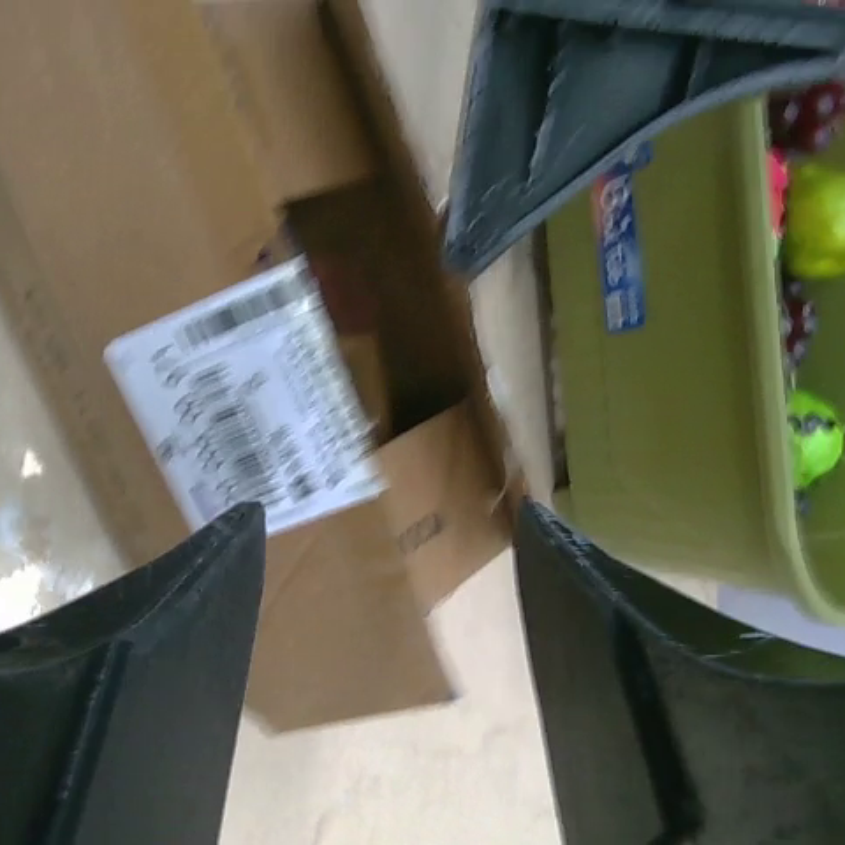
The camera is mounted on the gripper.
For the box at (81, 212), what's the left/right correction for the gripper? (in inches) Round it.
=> 3 inches to the left.
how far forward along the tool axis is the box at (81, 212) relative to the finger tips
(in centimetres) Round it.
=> ~9 centimetres.
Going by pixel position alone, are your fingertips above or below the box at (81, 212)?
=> Below.
